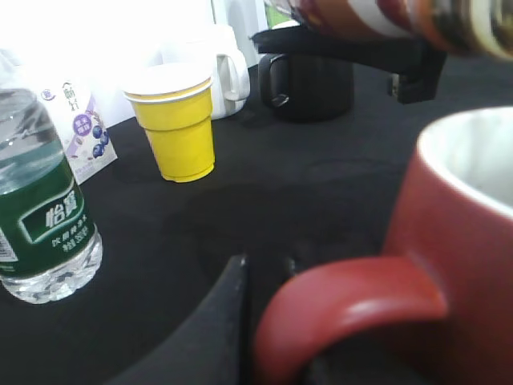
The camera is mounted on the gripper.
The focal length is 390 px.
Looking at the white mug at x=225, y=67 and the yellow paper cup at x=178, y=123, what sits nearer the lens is the yellow paper cup.
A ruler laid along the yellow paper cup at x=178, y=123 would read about 101 millimetres.
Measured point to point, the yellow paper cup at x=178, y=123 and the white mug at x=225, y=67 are 142 millimetres apart.
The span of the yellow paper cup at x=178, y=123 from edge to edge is 56 millimetres.
